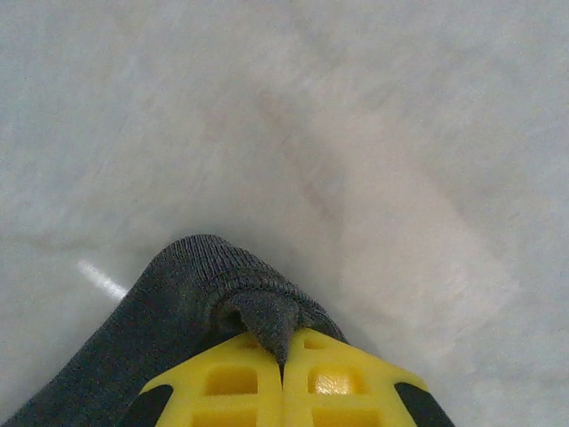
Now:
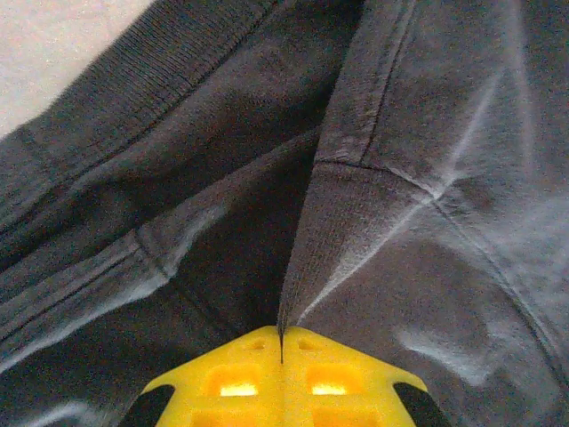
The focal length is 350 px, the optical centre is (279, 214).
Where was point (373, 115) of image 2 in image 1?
hidden
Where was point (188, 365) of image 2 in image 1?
on the gripper
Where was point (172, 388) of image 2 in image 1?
on the gripper
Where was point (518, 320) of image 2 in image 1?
out of view
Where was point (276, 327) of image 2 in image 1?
on the gripper
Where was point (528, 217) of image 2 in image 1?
out of view
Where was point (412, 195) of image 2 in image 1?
out of view
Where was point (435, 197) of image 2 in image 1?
out of view
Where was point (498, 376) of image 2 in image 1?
out of view
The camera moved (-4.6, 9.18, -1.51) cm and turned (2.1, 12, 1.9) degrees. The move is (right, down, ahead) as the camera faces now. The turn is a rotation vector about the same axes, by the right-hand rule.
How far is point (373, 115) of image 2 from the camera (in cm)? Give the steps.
In image 1: hidden, so can't triangulate
Estimated depth: about 11.3 cm
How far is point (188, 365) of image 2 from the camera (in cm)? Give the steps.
In image 1: it moves with the camera, so can't triangulate
Estimated depth: about 7.0 cm
